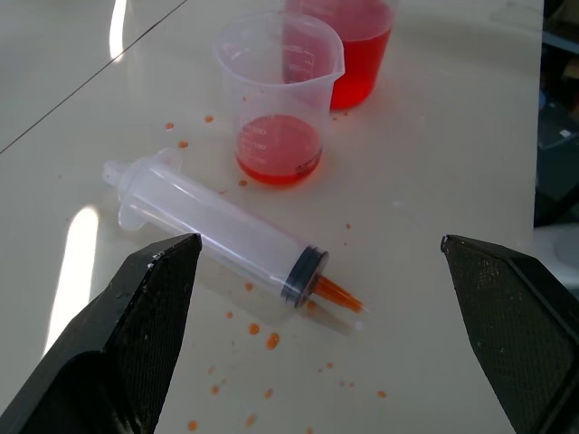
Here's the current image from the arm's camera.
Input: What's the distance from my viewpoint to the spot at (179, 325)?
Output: 8 cm
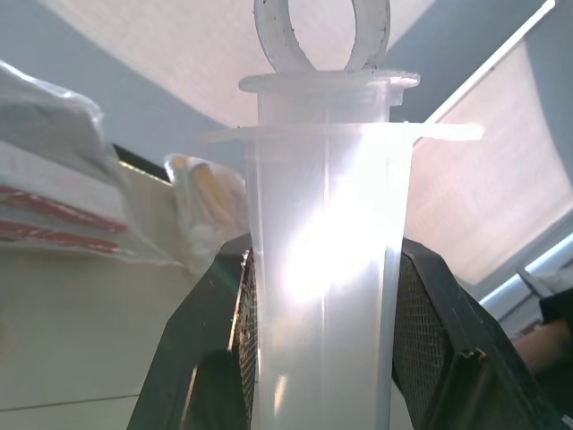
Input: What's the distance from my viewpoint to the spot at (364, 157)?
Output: 7 cm
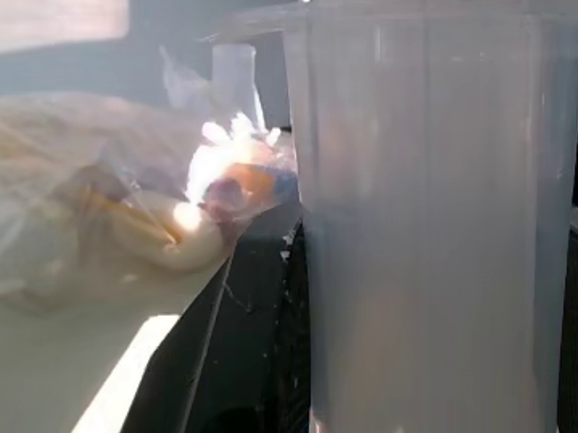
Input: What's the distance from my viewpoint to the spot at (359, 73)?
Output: 7 cm
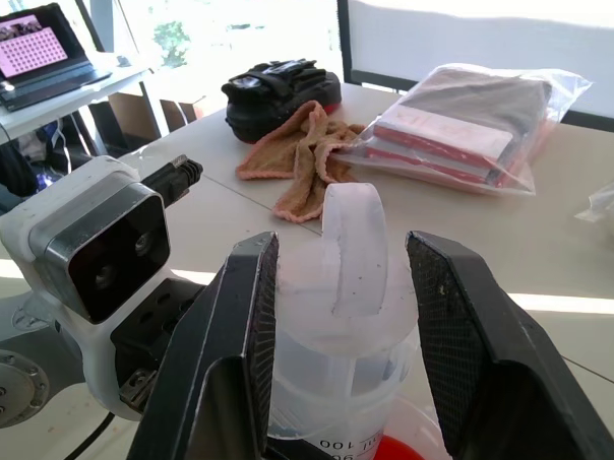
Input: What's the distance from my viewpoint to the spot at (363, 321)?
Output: 10 cm
